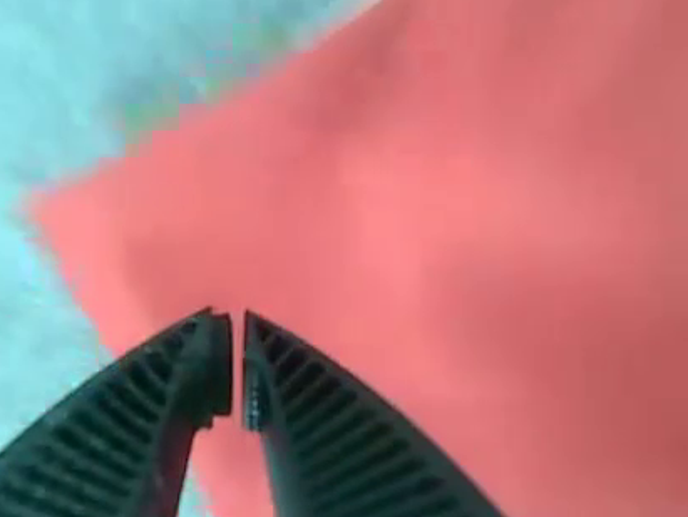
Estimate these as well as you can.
Looking through the camera, the red shirt located at [504, 270] is about 7 inches away.
As the crow flies, the spot at pixel [35, 320] to the red shirt located at [504, 270] is 5 inches.
Seen from the camera, of the spot at pixel [618, 414] and the spot at pixel [270, 400] the further one is the spot at pixel [618, 414].
The range from the camera to the spot at pixel [139, 278] is 7 inches.
The spot at pixel [35, 320] sits 8 inches from the camera.
A string stretched from the spot at pixel [270, 400] to the spot at pixel [618, 414] would measure 4 inches.
The spot at pixel [590, 12] is at a depth of 6 inches.
The distance between the lens and the spot at pixel [511, 218] is 7 inches.
